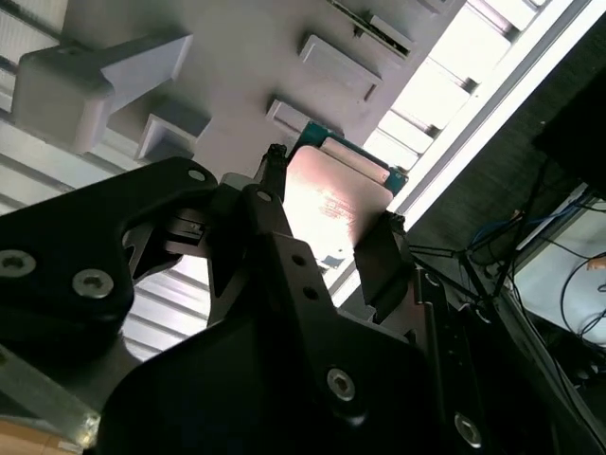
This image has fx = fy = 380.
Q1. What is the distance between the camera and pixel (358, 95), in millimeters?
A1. 257 millimeters

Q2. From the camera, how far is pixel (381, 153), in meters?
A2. 0.298 meters

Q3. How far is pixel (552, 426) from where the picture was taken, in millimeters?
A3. 81 millimeters

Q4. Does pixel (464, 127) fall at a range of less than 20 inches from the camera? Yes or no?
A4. yes

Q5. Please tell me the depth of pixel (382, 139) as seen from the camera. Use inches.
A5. 11.5 inches

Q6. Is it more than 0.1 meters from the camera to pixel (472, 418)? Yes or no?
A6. no

